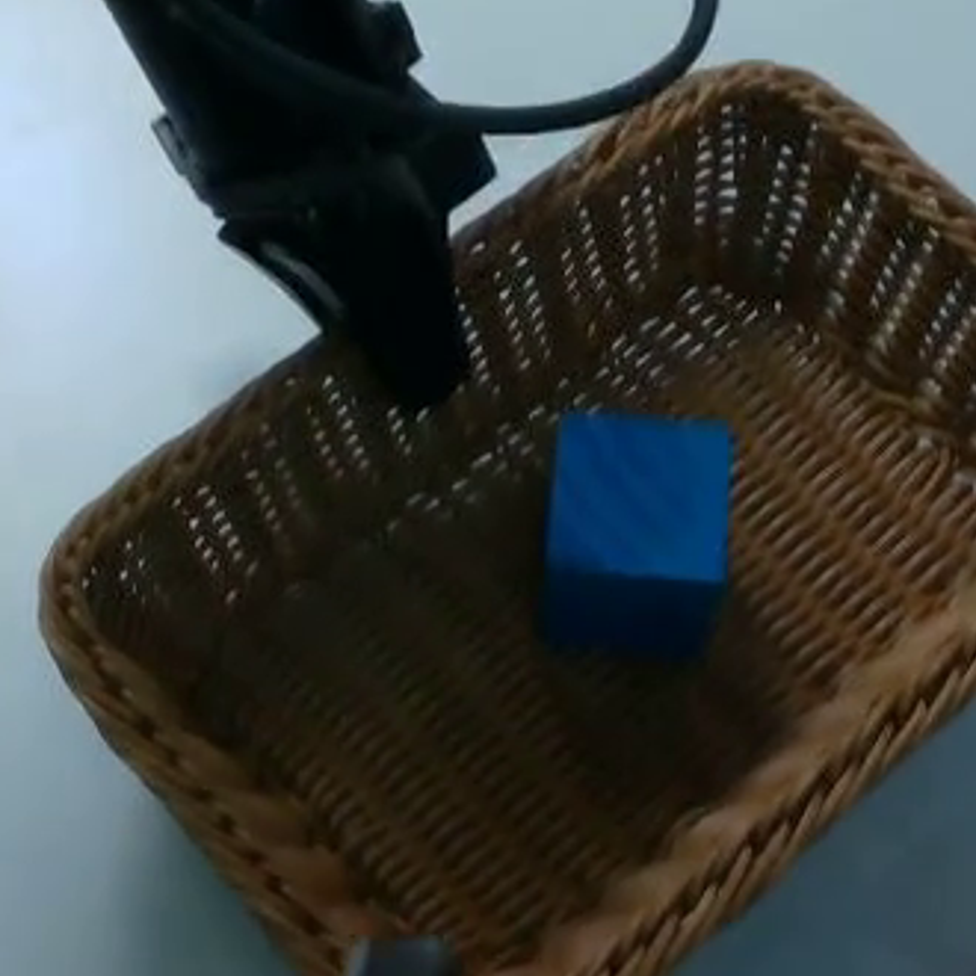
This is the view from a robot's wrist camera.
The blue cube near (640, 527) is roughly 5 cm across.
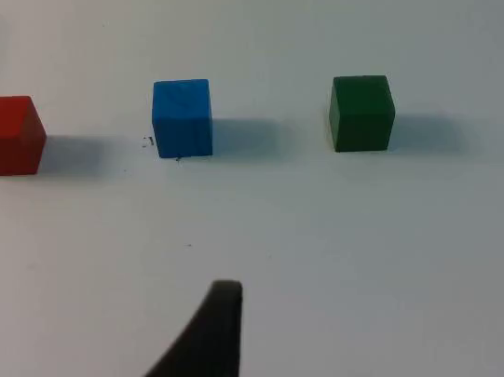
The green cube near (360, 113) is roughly 6 cm across.
